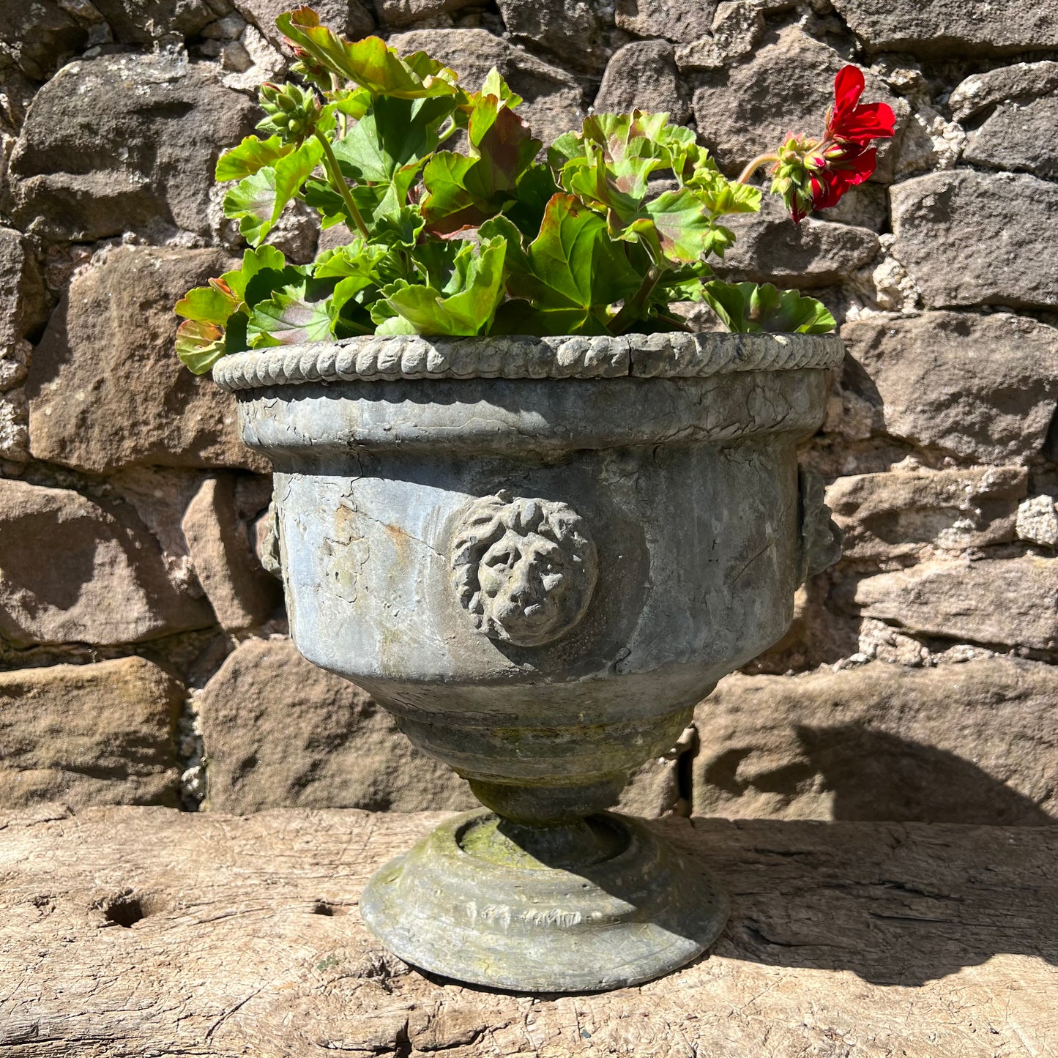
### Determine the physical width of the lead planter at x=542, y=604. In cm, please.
36.0 centimetres

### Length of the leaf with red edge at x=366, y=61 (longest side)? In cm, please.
10.0 centimetres

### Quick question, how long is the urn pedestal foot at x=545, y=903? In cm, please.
22.4 centimetres

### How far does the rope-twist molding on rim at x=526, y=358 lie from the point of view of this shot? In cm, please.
85.4 centimetres

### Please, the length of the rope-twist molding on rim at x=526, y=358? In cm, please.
33.0 centimetres

